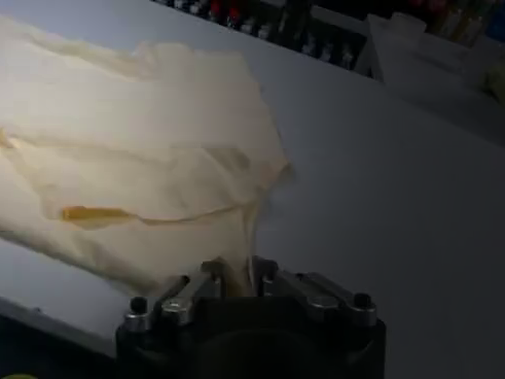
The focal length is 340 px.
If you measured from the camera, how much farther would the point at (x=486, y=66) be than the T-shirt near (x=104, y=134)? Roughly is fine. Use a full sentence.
The depth of the point at (x=486, y=66) minus the depth of the T-shirt near (x=104, y=134) comes out to 50 cm.
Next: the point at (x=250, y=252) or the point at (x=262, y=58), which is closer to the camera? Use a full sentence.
Out of the point at (x=250, y=252) and the point at (x=262, y=58), closest to the camera is the point at (x=250, y=252).
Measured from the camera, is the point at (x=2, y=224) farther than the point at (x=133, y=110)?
no
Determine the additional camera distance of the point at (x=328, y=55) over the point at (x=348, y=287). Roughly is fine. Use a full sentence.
Behind the point at (x=348, y=287), at a greater camera distance, sits the point at (x=328, y=55), by 113 cm.
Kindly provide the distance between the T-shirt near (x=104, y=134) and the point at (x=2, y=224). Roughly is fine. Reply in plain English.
Straight-line distance, the T-shirt near (x=104, y=134) to the point at (x=2, y=224): 13 cm.
